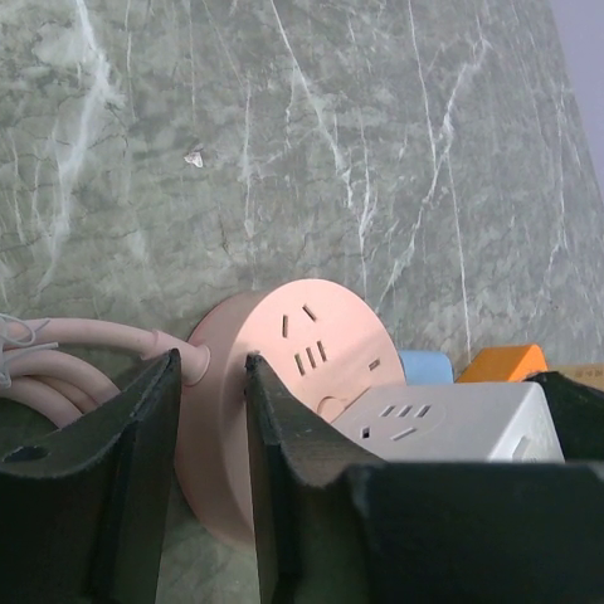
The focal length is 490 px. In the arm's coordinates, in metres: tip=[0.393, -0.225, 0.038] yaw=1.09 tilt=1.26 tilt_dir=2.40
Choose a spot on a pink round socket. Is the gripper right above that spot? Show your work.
Pink round socket: at (324, 340)
Where the gripper would land: (208, 364)
Offset right in the picture ≈ 0.047 m
Offset up in the picture ≈ 0.013 m
Picture right, in the arm's axes = (cos(yaw), sin(yaw)) = (cos(1.09), sin(1.09)) = (0.462, 0.887)
Picture up, in the arm's axes = (-sin(yaw), cos(yaw)) = (-0.887, 0.462)
Move = offset right * picture right + offset up * picture up = 0.047 * (0.462, 0.887) + 0.013 * (-0.887, 0.462) = (0.010, 0.048) m
Goal = tip + move = (0.393, -0.225) + (0.010, 0.048) = (0.403, -0.177) m
Length of the move = sqrt(0.010^2 + 0.048^2) = 0.049 m
Lined up (within 0.02 m)? 0.049 >= 0.02, so no
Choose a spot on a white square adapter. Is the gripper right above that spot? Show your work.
White square adapter: at (454, 422)
Where the gripper would land: (208, 364)
Offset right in the picture ≈ 0.054 m
Offset up in the picture ≈ -0.016 m
Picture right, in the arm's axes = (cos(yaw), sin(yaw)) = (cos(1.09), sin(1.09)) = (0.462, 0.887)
Picture up, in the arm's axes = (-sin(yaw), cos(yaw)) = (-0.887, 0.462)
Move = offset right * picture right + offset up * picture up = 0.054 * (0.462, 0.887) + (-0.016) * (-0.887, 0.462) = (0.039, 0.041) m
Goal = tip + move = (0.393, -0.225) + (0.039, 0.041) = (0.432, -0.184) m
Length of the move = sqrt(0.039^2 + 0.041^2) = 0.057 m
Lined up (within 0.02 m)? 0.057 >= 0.02, so no
